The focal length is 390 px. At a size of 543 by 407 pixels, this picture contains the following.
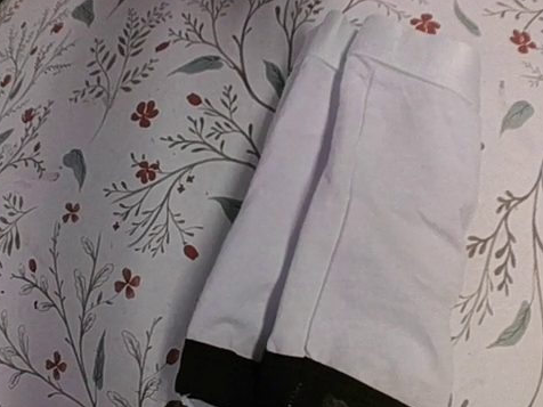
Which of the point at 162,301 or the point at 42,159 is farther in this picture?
the point at 42,159

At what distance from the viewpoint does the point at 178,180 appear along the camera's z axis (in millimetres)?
189

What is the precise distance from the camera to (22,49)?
0.802 ft

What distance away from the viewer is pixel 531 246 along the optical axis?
6.14 inches

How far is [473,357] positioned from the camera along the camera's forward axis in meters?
0.146

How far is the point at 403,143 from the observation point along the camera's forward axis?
15.2 centimetres

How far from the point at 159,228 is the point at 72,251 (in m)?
0.052

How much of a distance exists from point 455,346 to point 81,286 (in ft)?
0.597

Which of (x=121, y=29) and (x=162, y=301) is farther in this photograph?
(x=121, y=29)

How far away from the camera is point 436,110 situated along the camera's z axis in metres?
0.153

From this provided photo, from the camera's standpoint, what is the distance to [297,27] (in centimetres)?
20.9

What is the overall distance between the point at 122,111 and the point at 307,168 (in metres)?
0.120

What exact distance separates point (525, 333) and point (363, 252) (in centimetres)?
9.1

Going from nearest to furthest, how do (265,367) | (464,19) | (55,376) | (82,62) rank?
(265,367), (55,376), (464,19), (82,62)

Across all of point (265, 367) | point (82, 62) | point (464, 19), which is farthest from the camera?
point (82, 62)

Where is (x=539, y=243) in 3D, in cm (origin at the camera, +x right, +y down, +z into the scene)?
(12.8, 1.8, 15.6)

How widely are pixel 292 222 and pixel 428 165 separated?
0.060m

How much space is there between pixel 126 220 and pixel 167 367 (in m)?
0.076

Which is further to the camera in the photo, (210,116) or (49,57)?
(49,57)

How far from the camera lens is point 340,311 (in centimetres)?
13.8

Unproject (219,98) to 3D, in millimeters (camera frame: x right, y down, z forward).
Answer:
(-27, -56, 200)

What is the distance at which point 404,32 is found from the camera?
0.169 metres

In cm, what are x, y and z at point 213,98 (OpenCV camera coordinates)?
(-3.0, -5.6, 20.1)
